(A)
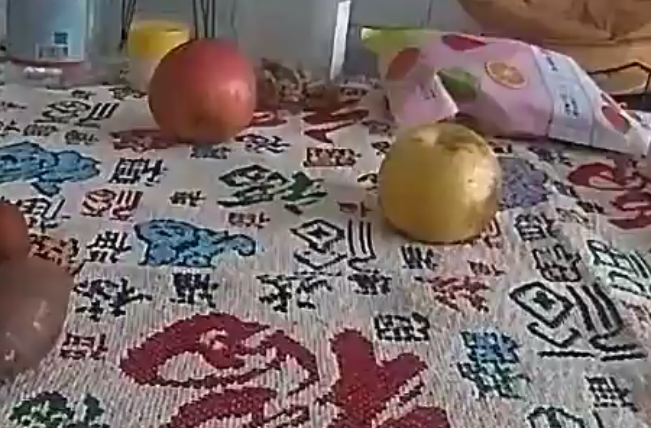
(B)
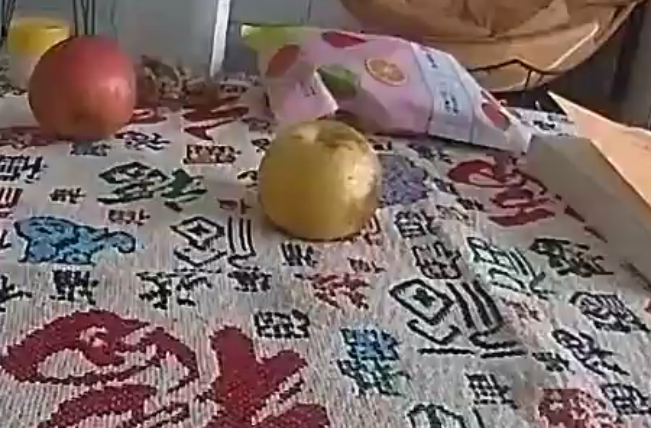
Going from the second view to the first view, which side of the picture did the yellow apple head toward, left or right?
right
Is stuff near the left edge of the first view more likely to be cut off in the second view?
yes
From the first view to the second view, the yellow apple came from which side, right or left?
right
